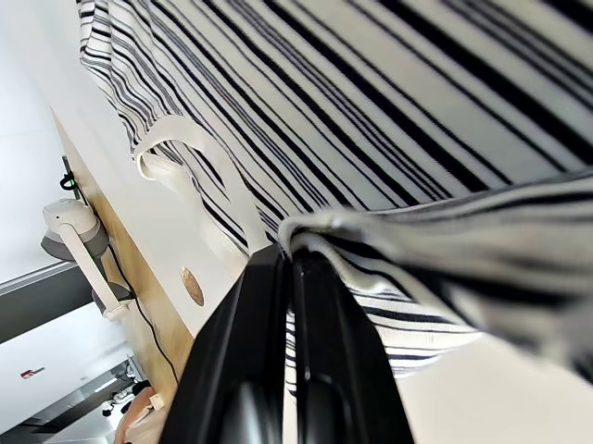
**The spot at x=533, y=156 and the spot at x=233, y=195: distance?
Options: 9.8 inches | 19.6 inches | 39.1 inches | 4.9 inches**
4.9 inches

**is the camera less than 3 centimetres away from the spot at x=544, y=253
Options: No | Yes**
No

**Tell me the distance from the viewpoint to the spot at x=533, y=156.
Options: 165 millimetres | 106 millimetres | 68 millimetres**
68 millimetres

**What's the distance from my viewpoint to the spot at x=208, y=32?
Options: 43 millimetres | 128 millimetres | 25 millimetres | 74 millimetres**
128 millimetres

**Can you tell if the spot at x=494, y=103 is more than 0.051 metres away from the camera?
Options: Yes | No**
Yes

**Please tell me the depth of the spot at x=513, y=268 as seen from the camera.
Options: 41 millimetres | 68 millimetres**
68 millimetres

